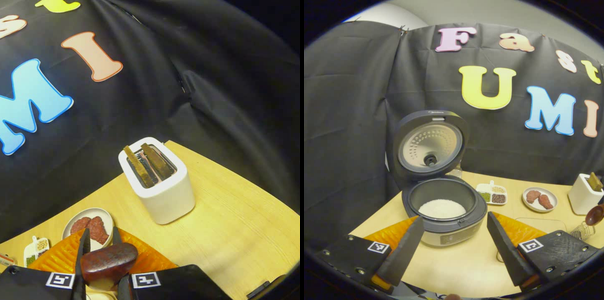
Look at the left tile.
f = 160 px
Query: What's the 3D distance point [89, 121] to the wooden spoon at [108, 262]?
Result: The distance is about 63.4 cm.
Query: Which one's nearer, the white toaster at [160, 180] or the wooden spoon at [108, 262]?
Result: The wooden spoon is nearer the lens.
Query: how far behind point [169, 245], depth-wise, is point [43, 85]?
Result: Depth difference is 13.8 cm.
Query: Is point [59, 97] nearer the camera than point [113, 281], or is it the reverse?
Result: Point [113, 281].
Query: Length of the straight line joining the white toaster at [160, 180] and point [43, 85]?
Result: 57.3 cm
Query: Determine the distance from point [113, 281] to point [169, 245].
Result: Around 33.8 cm, point to point.
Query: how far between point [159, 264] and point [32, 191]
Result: 66.7 cm or so.
